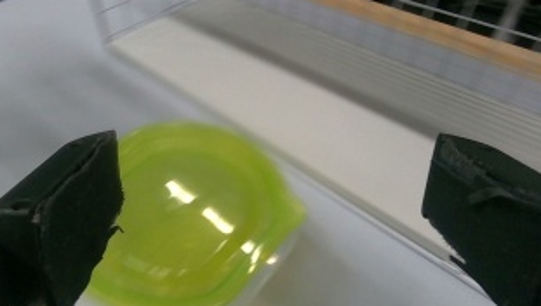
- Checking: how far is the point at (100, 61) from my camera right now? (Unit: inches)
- 14 in
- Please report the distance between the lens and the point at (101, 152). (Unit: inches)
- 3 in
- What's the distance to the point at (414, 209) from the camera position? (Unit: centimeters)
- 24 cm
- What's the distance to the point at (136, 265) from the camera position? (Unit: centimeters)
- 15 cm
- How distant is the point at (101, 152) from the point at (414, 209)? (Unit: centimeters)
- 20 cm
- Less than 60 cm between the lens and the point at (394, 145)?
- Yes
